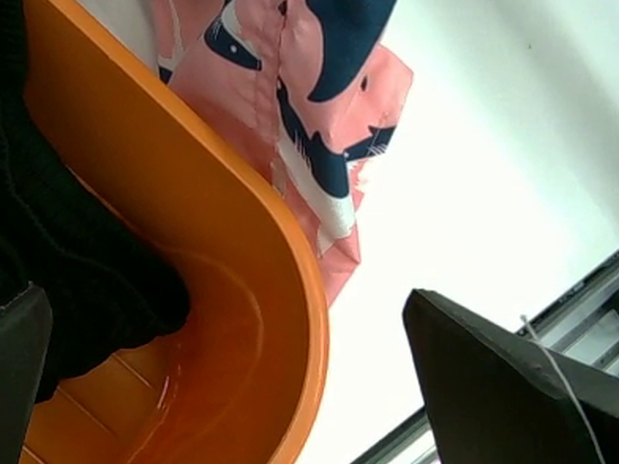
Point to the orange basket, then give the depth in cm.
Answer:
(251, 250), 24.3 cm

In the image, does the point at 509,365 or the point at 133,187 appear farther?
the point at 133,187

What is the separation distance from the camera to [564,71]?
573 mm

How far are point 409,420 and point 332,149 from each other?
259mm

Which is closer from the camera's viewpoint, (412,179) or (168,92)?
(168,92)

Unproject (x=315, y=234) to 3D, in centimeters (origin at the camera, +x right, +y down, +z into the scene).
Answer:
(0.2, 0.1, 24.0)

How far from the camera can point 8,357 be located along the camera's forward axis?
0.115 meters

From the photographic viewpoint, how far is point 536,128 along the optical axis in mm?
537

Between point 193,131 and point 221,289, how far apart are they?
80 millimetres

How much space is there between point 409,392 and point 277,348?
0.675 feet

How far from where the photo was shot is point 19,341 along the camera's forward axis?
0.121 meters

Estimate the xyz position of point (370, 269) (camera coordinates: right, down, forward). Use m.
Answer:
(0.040, 0.025, 0.430)

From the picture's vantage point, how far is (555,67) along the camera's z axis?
569 mm

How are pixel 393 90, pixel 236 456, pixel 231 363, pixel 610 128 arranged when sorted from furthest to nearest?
pixel 610 128, pixel 393 90, pixel 231 363, pixel 236 456

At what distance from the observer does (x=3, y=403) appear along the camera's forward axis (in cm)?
11.3

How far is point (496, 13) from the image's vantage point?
556 mm

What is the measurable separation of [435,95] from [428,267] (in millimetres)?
142

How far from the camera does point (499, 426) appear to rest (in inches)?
4.06
